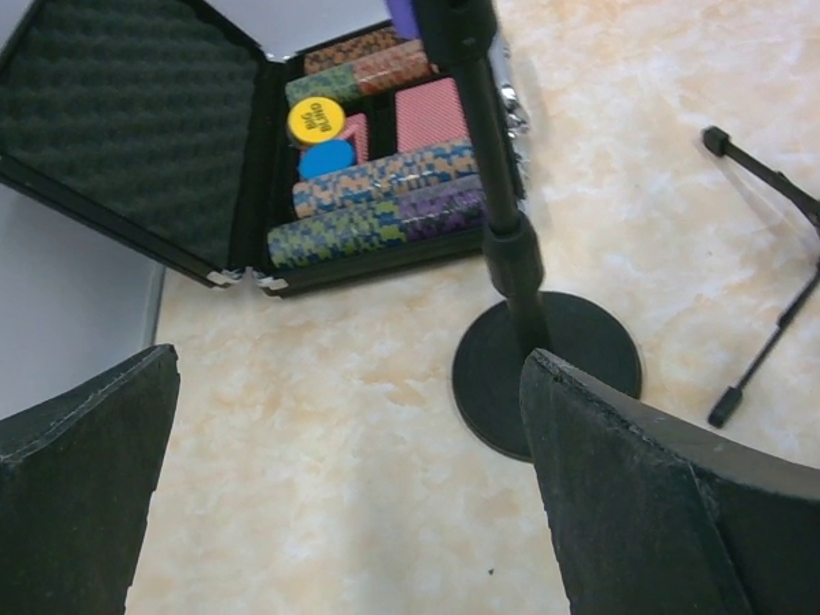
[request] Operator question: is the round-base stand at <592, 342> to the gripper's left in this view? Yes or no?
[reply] No.
